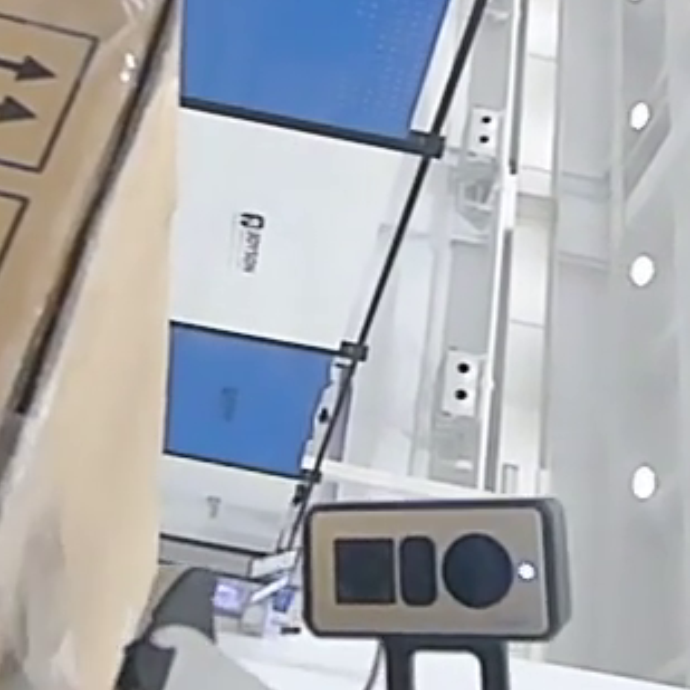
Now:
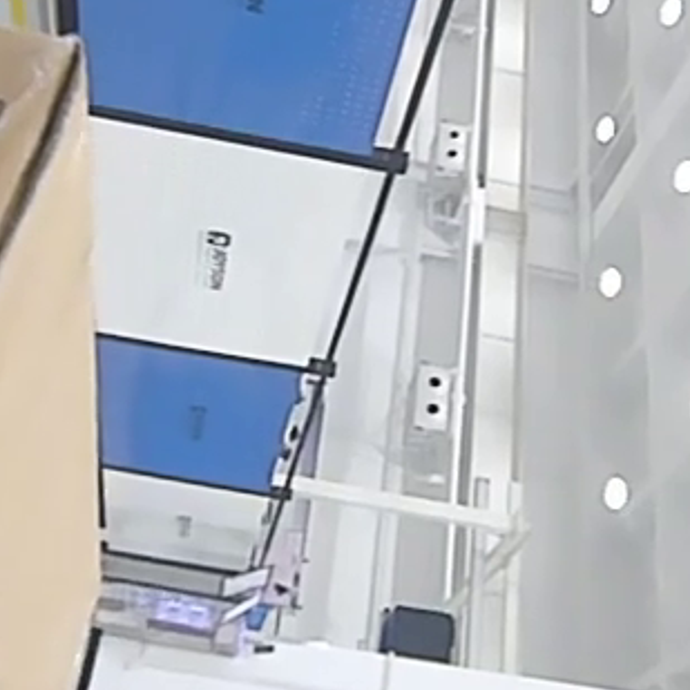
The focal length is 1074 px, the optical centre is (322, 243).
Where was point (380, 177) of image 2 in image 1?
[415, 162]
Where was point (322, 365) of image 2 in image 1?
[353, 348]
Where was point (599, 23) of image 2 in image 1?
[635, 9]
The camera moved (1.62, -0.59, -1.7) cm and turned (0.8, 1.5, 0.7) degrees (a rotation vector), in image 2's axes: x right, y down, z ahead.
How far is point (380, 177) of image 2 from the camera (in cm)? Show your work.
Same point in image 1: (415, 162)
Lens distortion: small
With the camera's turn undone = (415, 162) rotated by (-0.8, -1.5, -0.7) degrees = (386, 176)
Disparity in x = 386 − 380 = 6 px, too small to triangulate
Estimated depth ≈ 332.2 cm
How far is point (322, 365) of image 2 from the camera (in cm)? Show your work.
Same point in image 1: (353, 348)
Lens distortion: small
With the camera's turn undone = (353, 348) rotated by (-0.8, -1.5, -0.7) degrees = (326, 363)
Disparity in x = 326 − 322 = 4 px, too small to triangulate
Estimated depth ≈ 416.7 cm
